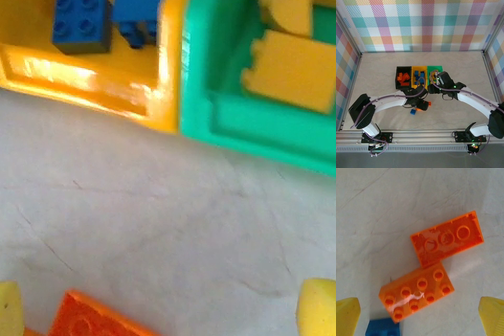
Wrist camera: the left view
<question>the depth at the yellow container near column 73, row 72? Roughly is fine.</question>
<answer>about 209 mm</answer>
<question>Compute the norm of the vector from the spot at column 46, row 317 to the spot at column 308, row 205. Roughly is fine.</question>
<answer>about 162 mm</answer>
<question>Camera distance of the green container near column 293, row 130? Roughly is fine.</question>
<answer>about 181 mm</answer>
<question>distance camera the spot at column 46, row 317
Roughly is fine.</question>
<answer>about 244 mm</answer>
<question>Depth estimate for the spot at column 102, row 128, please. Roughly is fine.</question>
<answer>about 252 mm</answer>
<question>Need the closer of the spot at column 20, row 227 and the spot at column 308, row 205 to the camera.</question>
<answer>the spot at column 308, row 205</answer>
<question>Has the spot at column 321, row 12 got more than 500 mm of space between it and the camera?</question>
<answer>no</answer>
